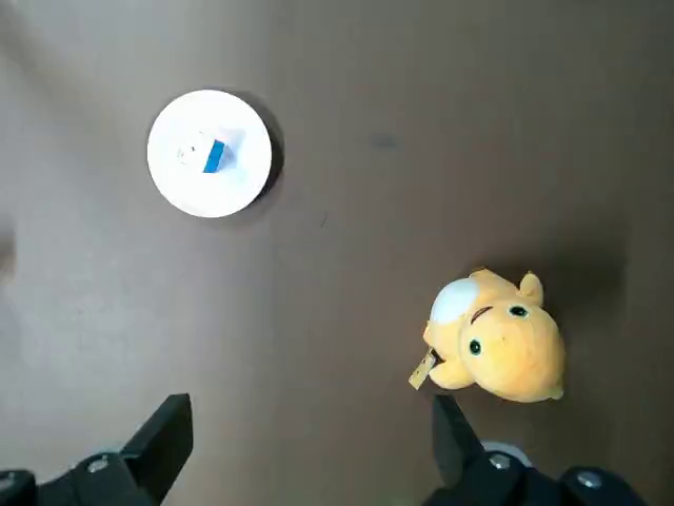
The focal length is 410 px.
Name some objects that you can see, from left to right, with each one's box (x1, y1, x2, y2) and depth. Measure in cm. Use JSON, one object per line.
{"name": "white round plate", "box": [147, 90, 272, 218], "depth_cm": 56.4}
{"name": "yellow plush toy", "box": [410, 269, 566, 403], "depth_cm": 42.5}

